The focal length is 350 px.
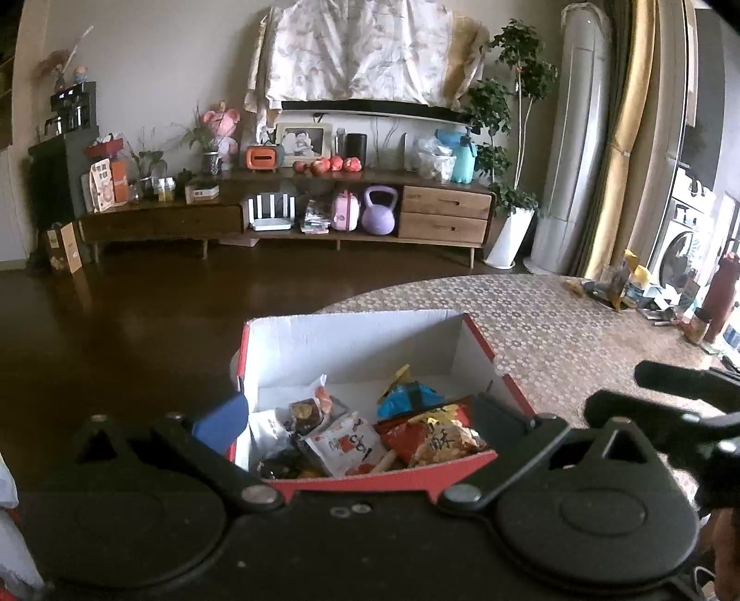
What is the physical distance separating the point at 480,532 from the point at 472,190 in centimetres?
191.1

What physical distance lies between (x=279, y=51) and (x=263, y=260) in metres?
1.218

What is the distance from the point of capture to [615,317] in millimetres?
679

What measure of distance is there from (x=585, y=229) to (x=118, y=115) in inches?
120.53

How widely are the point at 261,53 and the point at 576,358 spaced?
198.5 centimetres

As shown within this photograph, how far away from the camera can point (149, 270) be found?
5.740ft

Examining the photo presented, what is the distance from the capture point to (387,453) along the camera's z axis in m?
0.339

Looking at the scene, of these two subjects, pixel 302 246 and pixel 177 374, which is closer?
pixel 177 374

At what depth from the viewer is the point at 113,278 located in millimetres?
1655

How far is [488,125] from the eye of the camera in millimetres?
1624

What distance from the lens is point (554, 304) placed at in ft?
2.307

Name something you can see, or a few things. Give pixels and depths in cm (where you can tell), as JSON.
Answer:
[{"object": "bench", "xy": [555, 319], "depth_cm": 65.2}, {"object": "snacks", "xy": [366, 437], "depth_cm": 34.7}, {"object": "sideboard", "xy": [323, 182]}, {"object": "box", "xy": [481, 344], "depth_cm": 39.4}]

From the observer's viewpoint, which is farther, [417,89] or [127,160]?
[127,160]

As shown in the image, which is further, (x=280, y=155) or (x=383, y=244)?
(x=383, y=244)

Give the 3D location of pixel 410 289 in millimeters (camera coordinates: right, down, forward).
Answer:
(98, -53, 703)

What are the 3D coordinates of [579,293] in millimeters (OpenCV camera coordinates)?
(556, -57, 762)

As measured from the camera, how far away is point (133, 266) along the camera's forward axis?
1.778 metres

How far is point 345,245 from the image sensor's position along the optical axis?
2103mm
